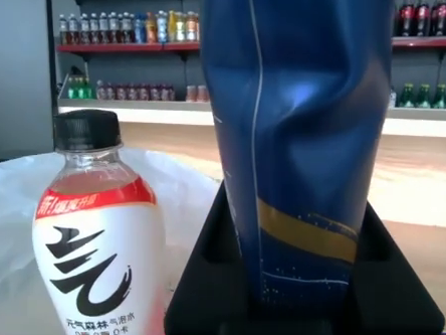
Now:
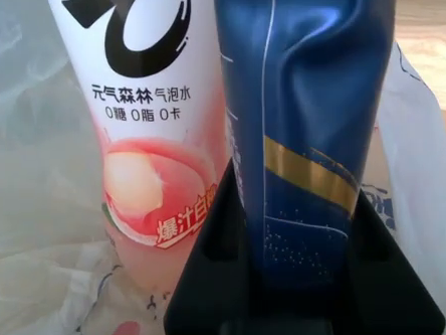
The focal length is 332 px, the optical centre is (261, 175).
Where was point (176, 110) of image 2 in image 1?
[124, 327]
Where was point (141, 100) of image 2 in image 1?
[100, 327]
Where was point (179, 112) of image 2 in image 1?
[127, 328]
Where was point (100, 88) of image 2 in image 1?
[72, 321]
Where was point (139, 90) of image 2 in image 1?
[98, 322]
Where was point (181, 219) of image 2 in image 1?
out of view
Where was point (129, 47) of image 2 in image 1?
[92, 301]
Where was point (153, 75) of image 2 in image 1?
[108, 313]
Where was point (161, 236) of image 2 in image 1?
out of view
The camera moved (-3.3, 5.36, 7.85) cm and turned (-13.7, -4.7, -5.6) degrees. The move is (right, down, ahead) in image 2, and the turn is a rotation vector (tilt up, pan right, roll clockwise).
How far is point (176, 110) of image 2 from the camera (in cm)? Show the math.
In image 1: (124, 327)
Lens distortion: small
With the camera's turn undone = (124, 327) rotated by (13.7, 4.7, 5.6) degrees = (154, 225)
Shift in y = 225 − 110 = 115 px
Pixels from centre = 225 − 175 = 50 px
Depth = (focal length × move down − pixels from centre × move ahead) / shift = (332 × 5.36 − 50 × 7.85) / 115 = (1779.52 − 392.5) / 115 = 1387.02 / 115 = 12.1 cm
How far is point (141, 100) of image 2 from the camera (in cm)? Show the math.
In image 1: (100, 327)
Lens distortion: small
With the camera's turn undone = (100, 327) rotated by (13.7, 4.7, 5.6) degrees = (133, 222)
Shift in y = 222 − 100 = 122 px
Pixels from centre = 222 − 175 = 47 px
Depth = (focal length × move down − pixels from centre × move ahead) / shift = (332 × 5.36 − 47 × 7.85) / 122 = (1779.52 − 368.95) / 122 = 1410.57 / 122 = 11.6 cm
